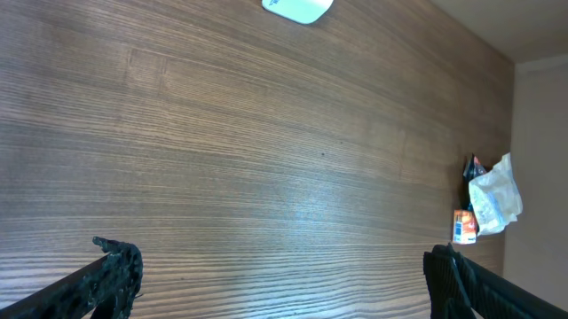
distance from camera to point (526, 295)? Roughly is fine. Say it as you would aloud.
Sixty-two millimetres
Depth reading at point (57, 235)? Roughly is fine. Say it as you would aloud.
Two hundred seventy-nine millimetres
What's the depth of point (78, 23) in this frame? Roughly is fine. Say it as you would aloud.
Two hundred eighty-seven millimetres
Which would the camera see as farther away: point (416, 253) or point (297, 57)?
Point (416, 253)
Hey, which is nearer the camera, point (165, 249) or point (450, 49)?
Point (165, 249)
Can you measure point (450, 49) to point (165, 249)? Roughly is fine. Say it as you would aloud.
Six hundred ninety-nine millimetres
Say how far point (416, 253) is from point (57, 235). Roughly is fine. Say it as you would aloud.
Five hundred eighty-seven millimetres
